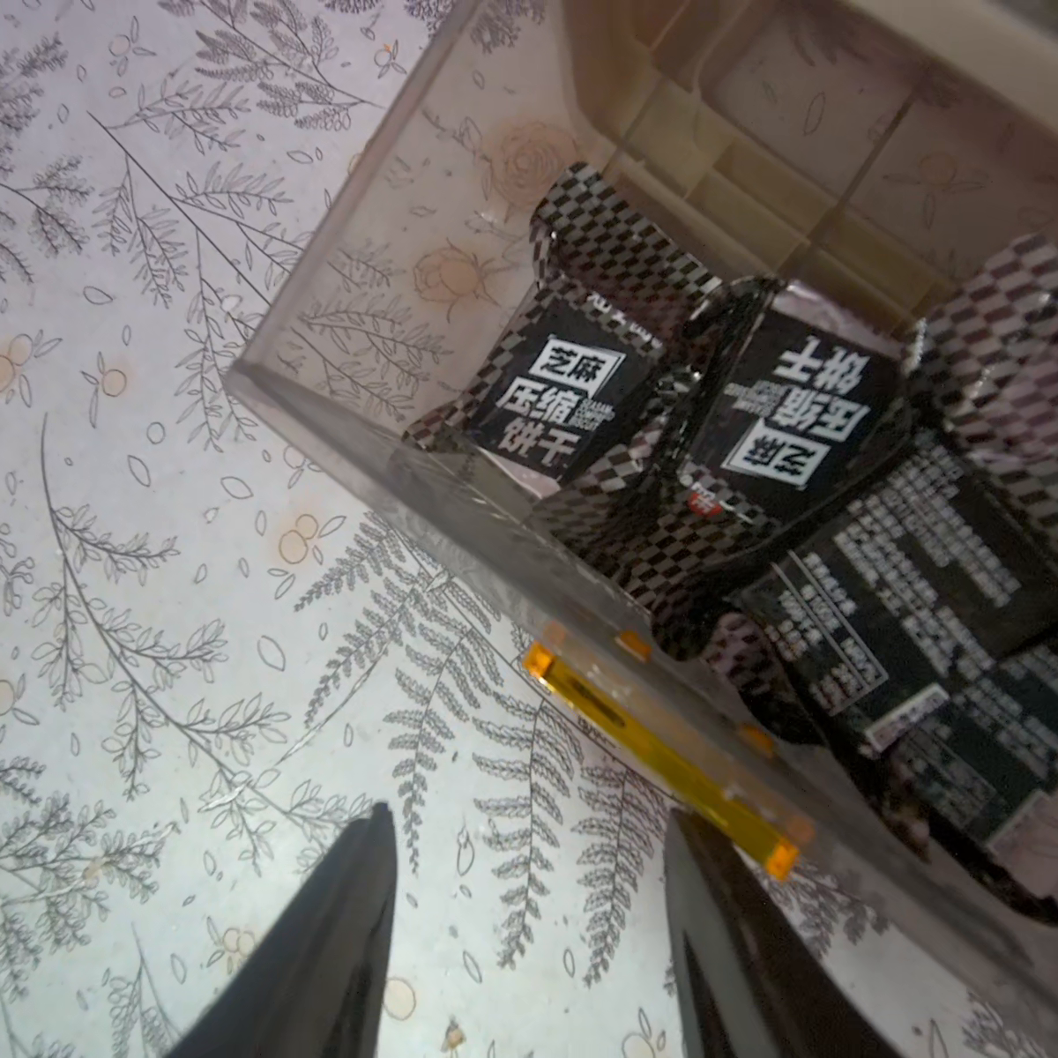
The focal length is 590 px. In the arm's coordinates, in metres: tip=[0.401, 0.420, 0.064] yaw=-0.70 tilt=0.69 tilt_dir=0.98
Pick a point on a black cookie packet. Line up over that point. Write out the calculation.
Black cookie packet: at (562, 406)
Going straight down, the gripper lands at: (546, 792)
Gap right in the image ≈ 0.005 m
Gap up in the image ≈ 0.079 m
Image right, in the arm's axes = (cos(yaw), sin(yaw)) = (cos(-0.70), sin(-0.70)) = (0.765, -0.644)
Image up, in the arm's axes = (-sin(yaw), cos(yaw)) = (0.644, 0.765)
Move = gap right × image right + gap up × image up = 0.005 × (0.765, -0.644) + 0.079 × (0.644, 0.765) = (0.055, 0.057) m
Target = tip + move = (0.401, 0.420) + (0.055, 0.057) = (0.456, 0.477) m
Distance to move = √(0.055² + 0.057²) = 0.079 m
Lined up already (within 0.02 m)? 0.079 ≥ 0.02, so no
